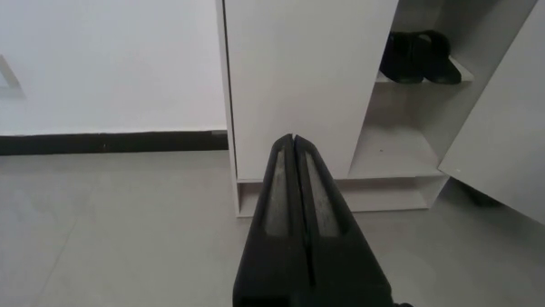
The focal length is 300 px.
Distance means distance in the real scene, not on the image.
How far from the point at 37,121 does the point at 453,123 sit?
110.6 centimetres

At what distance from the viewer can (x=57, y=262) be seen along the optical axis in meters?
0.680

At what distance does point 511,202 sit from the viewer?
63.8cm

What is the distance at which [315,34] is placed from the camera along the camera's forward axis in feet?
1.485

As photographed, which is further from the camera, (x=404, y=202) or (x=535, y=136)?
(x=404, y=202)

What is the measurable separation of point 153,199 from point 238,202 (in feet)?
0.867

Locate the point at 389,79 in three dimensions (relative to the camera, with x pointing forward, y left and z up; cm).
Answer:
(61.1, -23.8, 15.0)

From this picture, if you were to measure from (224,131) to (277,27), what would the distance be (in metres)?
0.509

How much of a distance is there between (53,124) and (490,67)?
3.601 feet

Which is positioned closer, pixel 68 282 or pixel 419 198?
pixel 68 282

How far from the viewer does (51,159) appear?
0.894 meters

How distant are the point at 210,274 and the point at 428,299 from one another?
49.1cm

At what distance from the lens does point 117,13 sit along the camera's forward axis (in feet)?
2.229

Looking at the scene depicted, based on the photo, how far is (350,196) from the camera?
80.7 cm

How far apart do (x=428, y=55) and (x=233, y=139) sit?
45.7 centimetres

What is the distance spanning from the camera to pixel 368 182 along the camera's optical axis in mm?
858

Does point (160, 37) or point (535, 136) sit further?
point (160, 37)

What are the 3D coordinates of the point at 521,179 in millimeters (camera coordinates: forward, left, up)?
(606, -507, -53)

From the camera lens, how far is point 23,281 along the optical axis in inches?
25.62

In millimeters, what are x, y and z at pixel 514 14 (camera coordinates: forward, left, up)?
(528, -424, 242)

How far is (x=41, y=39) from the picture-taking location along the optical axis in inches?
27.70
